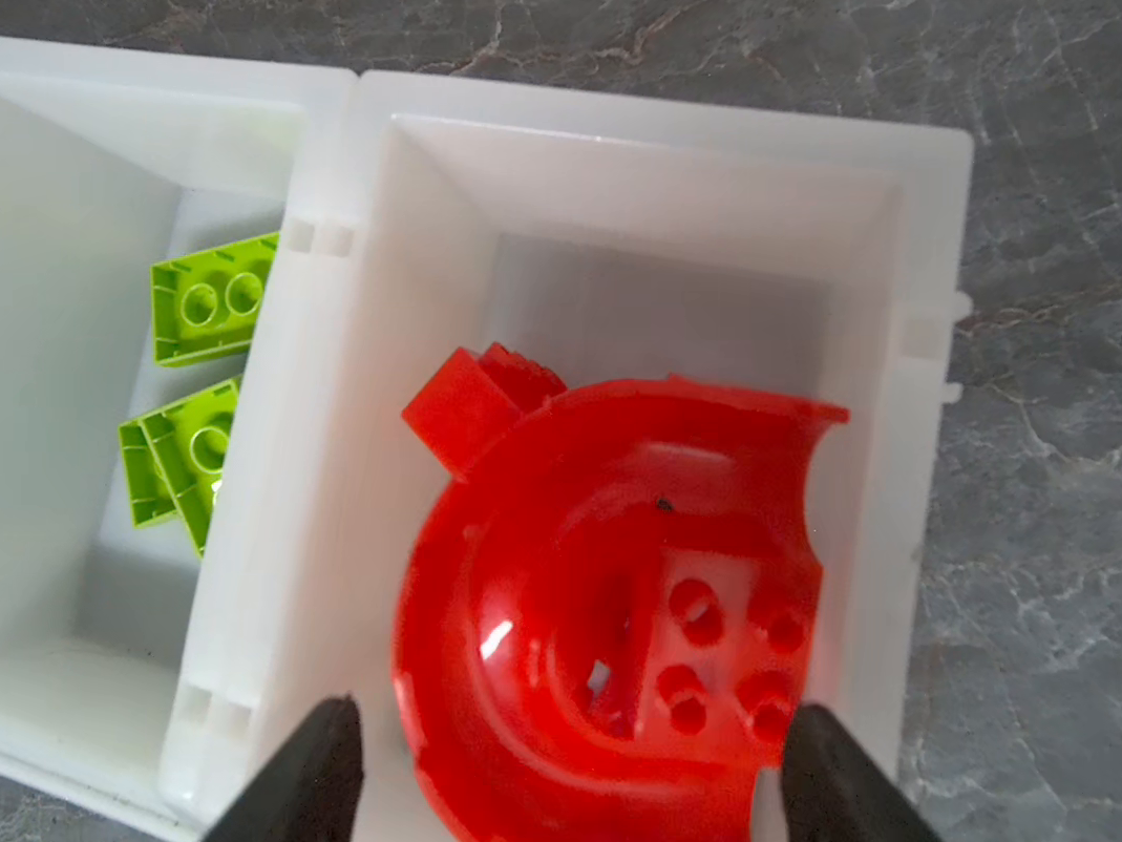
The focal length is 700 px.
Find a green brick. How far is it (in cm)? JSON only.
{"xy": [208, 286], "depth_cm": 22.2}
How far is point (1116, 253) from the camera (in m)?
0.186
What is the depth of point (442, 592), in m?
0.145
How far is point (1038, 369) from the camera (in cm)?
18.6
